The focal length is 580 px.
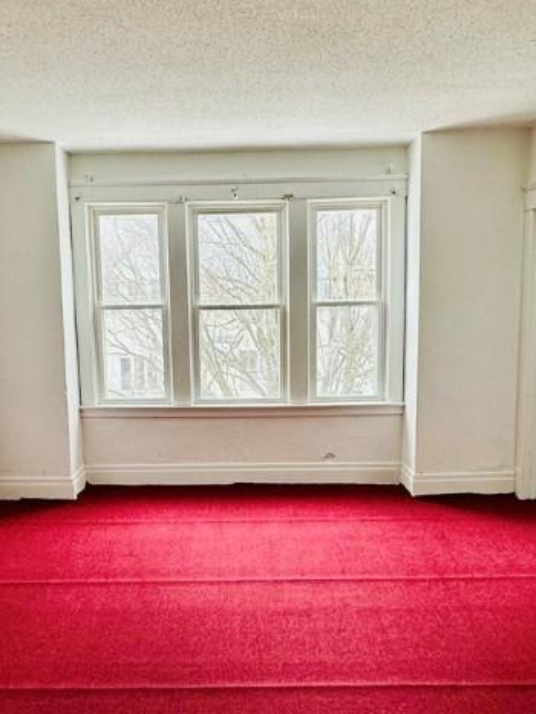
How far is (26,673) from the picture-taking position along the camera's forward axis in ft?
7.04

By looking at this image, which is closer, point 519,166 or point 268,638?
point 268,638

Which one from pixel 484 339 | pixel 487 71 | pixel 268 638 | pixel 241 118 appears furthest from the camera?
pixel 484 339

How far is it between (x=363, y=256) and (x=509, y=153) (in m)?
1.12

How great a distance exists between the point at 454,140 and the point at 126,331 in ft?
8.65

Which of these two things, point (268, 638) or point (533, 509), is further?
point (533, 509)

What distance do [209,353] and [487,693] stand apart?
2874mm

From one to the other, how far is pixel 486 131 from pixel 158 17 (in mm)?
2593

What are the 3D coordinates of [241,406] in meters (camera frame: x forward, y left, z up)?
(4.35, 0.21, -0.38)

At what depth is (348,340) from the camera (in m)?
4.44

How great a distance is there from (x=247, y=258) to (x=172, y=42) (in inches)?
80.6

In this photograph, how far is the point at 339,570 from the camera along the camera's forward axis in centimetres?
305

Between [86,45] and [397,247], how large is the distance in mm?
2625

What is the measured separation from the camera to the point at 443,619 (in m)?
2.60

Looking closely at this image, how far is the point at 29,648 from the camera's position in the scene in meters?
2.30

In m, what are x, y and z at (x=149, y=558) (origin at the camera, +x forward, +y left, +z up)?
(3.16, 0.67, -1.14)

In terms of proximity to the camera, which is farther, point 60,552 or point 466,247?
point 466,247

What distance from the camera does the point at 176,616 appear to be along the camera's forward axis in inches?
102

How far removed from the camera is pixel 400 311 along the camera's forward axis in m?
4.38

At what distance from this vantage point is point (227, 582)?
2.91 meters

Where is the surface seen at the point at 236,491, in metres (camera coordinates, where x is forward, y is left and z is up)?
(4.28, 0.24, -1.01)

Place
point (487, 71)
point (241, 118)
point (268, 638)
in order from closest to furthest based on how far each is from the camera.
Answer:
1. point (268, 638)
2. point (487, 71)
3. point (241, 118)

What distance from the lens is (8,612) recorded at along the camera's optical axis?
8.46 feet
